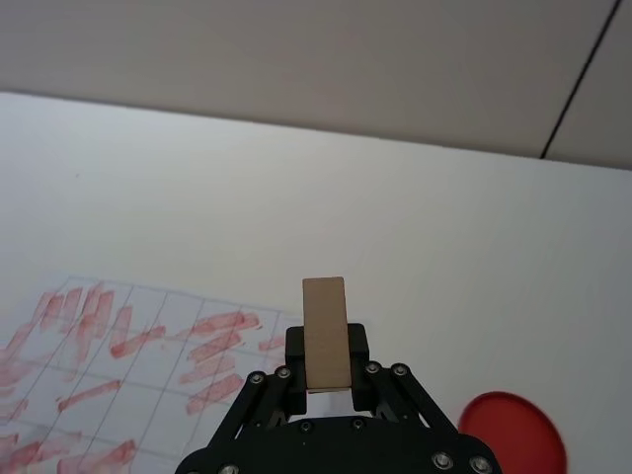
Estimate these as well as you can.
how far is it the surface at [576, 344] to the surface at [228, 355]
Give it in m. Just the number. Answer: 0.272
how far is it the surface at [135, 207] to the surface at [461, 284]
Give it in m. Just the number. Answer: 0.339
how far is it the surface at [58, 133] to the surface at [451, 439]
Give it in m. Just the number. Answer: 0.577
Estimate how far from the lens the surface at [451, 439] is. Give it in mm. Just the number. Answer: 109
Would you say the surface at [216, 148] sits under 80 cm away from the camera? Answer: yes
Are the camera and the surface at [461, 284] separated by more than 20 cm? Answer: yes
